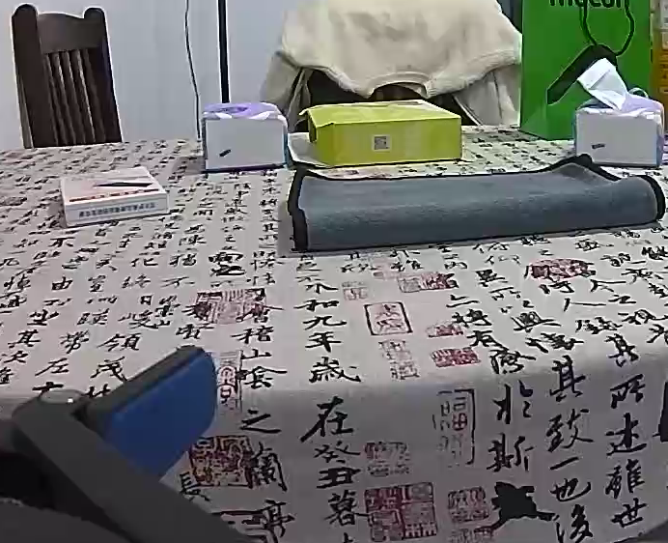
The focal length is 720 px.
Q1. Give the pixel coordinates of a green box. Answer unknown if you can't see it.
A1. column 380, row 133

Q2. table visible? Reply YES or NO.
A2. YES.

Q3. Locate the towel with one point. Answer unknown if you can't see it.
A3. column 472, row 209

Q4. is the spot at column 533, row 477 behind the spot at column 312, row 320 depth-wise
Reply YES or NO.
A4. NO.

